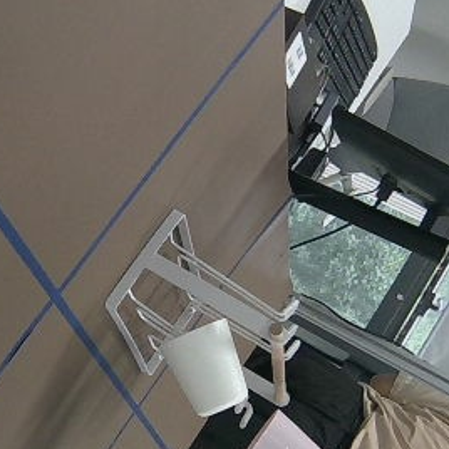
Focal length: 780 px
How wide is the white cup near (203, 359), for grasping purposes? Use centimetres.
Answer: roughly 6.4 cm
